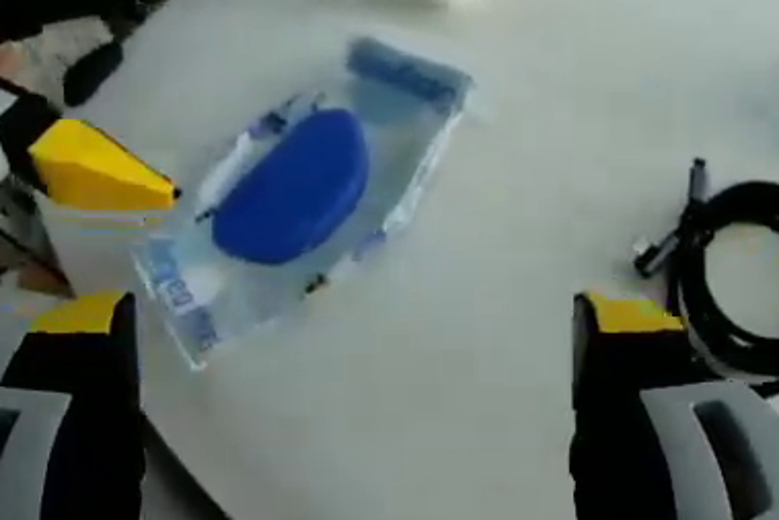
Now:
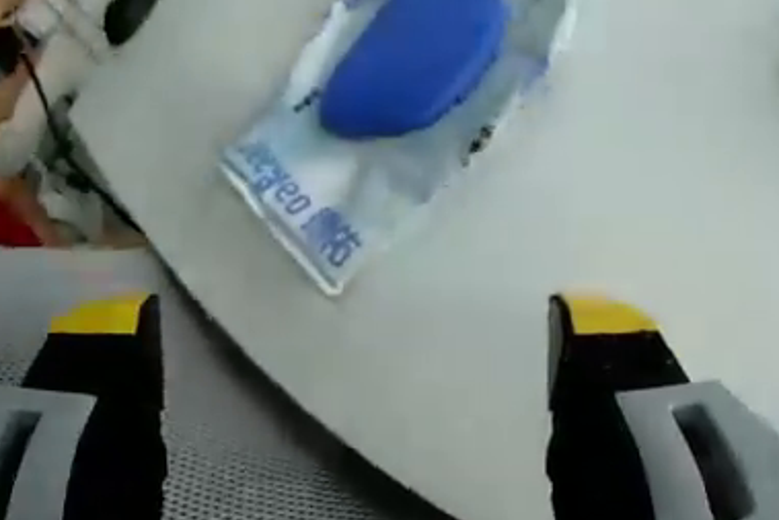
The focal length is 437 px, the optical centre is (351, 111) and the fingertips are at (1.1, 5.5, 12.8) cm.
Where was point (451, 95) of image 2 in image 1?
[307, 240]
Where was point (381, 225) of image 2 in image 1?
[235, 329]
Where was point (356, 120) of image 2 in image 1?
[235, 243]
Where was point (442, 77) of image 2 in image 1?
[305, 222]
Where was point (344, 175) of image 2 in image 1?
[219, 284]
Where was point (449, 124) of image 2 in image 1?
[299, 264]
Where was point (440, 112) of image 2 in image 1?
[296, 252]
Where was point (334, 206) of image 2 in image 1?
[207, 306]
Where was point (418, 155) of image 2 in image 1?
[270, 283]
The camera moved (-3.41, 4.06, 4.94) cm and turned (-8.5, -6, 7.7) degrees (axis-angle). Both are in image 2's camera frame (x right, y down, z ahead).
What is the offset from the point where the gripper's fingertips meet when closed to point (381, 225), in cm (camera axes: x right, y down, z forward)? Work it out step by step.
In image 1: (235, 329)
Lens distortion: too large to triangulate
Depth ≈ 16.1 cm
Right of the camera = (x - centre x) · depth / focal length = (381 - 351) · 16.1 / 437 = 1.1 cm
Down from the camera = (y - centre y) · depth / focal length = (225 - 111) · 16.1 / 437 = 4.2 cm
Offset = (right, down, depth) - fingertips = (1.1, 4.2, 16.1) - (1.1, 5.5, 12.8) = (0.0, -1.3, 3.3) cm
Is that point where the fingertips would close? no
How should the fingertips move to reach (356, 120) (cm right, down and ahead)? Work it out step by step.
In image 1: (235, 243)
Lens distortion: too large to triangulate
Depth ≈ 19.5 cm
Right of the camera = (x - centre x) · depth / focal length = (356 - 351) · 19.5 / 437 = 0.2 cm
Down from the camera = (y - centre y) · depth / focal length = (120 - 111) · 19.5 / 437 = 0.4 cm
Offset = (right, down, depth) - fingertips = (0.2, 0.4, 19.5) - (1.1, 5.5, 12.8) = (-0.9, -5.1, 6.7) cm
Is that point where the fingertips would close? no
